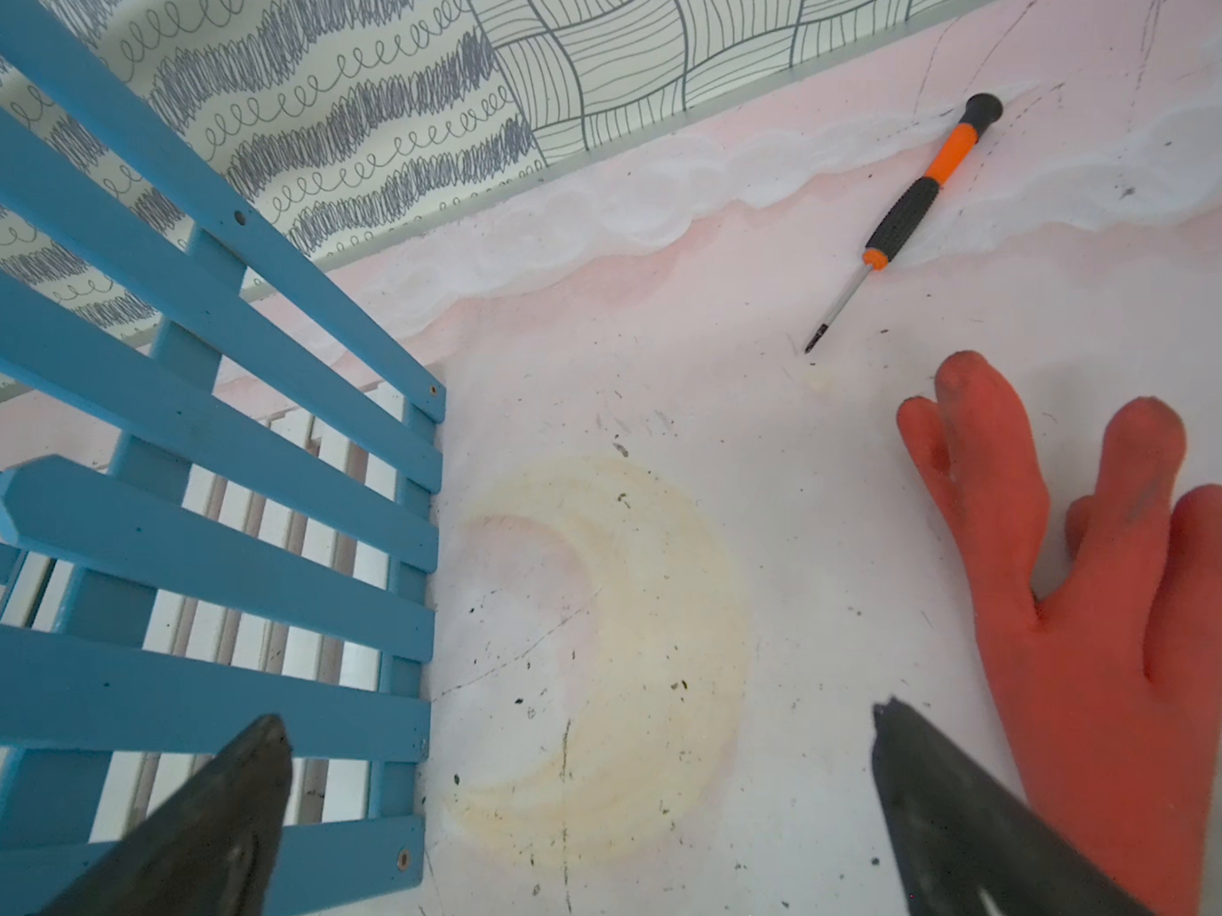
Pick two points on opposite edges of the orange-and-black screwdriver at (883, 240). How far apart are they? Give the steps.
True size ≈ 13.7 cm
Opposite edges: (808, 341), (993, 96)
Apparent size = √((993 - 808)² + (341 - 96)²) = 307 px
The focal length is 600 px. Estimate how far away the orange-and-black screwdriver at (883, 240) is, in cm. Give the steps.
Distance from the camera = focal length · true size / apparent size = 600 · 13.7 / 307 = 26.8 cm
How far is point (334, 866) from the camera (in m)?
0.191
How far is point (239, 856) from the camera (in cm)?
8.4
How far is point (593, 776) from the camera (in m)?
0.220
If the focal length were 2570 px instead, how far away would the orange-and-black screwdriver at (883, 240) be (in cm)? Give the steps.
Distance from the camera = focal length · true size / apparent size = 2570 · 13.7 / 307 = 114.7 cm
